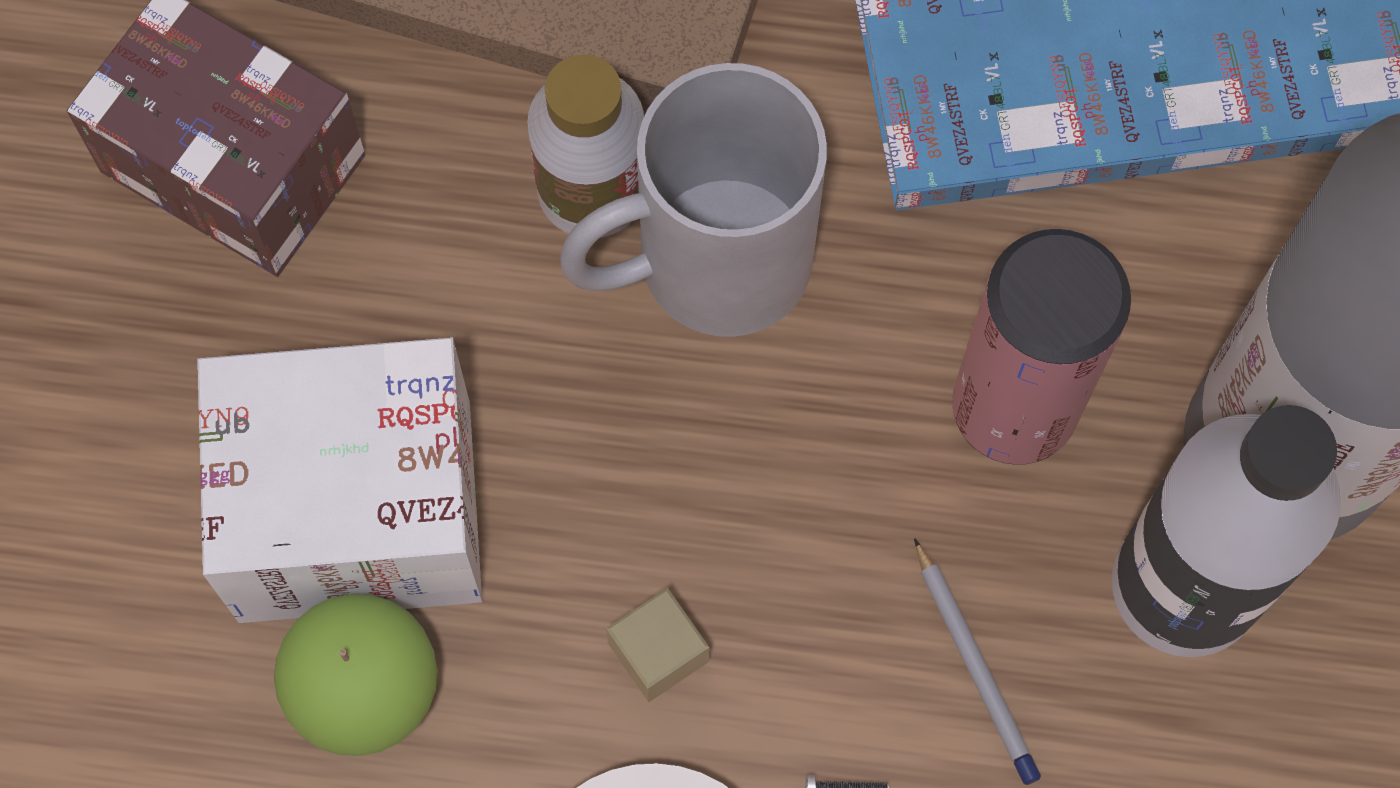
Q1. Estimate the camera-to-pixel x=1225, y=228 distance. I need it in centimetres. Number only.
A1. 105.6

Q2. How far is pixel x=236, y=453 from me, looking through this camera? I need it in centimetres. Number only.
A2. 93.8

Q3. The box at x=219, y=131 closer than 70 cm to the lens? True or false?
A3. False.

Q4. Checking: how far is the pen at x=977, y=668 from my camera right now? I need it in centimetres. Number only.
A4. 98.6

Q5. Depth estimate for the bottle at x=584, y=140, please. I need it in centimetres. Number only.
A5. 97.8

